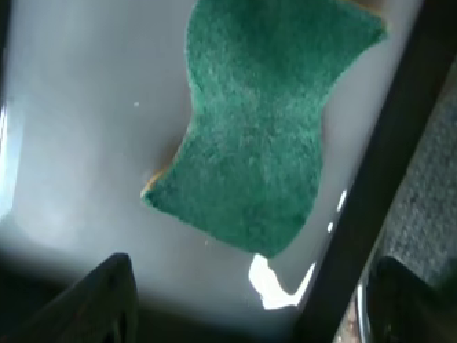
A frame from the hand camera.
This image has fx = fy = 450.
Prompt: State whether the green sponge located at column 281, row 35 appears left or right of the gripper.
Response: Right

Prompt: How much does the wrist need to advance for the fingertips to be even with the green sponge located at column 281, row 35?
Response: Around 0.094 meters

